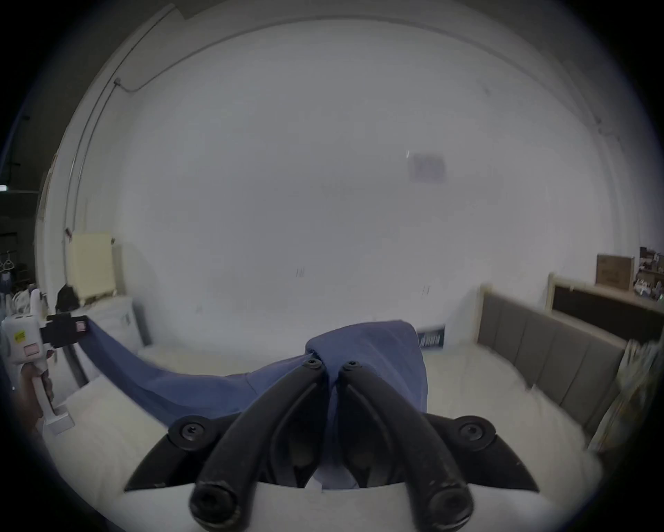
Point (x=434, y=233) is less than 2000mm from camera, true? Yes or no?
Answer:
Yes
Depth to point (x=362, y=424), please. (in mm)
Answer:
63mm
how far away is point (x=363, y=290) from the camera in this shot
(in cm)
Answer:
90.5cm
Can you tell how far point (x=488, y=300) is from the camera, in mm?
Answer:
758mm
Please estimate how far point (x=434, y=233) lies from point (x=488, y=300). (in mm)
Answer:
439mm
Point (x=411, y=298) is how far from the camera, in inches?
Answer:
35.4in
